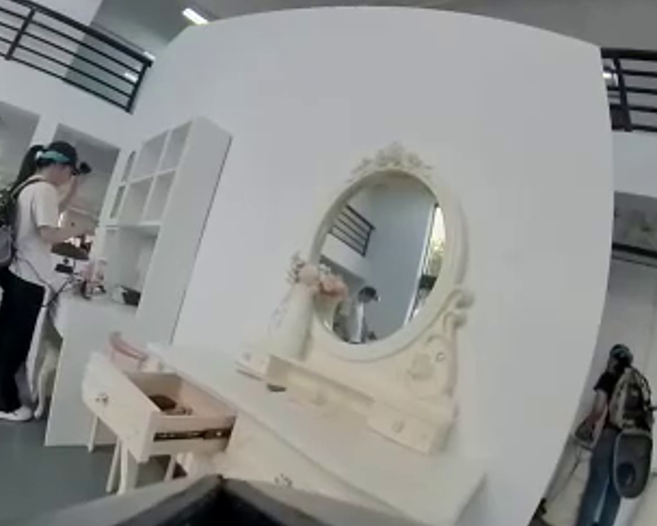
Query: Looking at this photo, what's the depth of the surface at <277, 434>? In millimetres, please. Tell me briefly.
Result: The surface at <277, 434> sits 581 mm from the camera.
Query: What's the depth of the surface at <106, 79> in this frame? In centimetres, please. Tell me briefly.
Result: The surface at <106, 79> lies at roughly 312.4 cm from the camera.
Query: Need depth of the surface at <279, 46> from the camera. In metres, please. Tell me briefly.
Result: Relative to the camera, the surface at <279, 46> sits at a depth of 1.821 m.
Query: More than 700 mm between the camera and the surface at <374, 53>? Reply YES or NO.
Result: YES
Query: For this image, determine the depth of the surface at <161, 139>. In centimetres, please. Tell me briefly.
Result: The surface at <161, 139> appears at a camera distance of 187.6 cm.
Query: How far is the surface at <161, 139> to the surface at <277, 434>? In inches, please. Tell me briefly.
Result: The surface at <161, 139> and the surface at <277, 434> are 77.5 in apart.
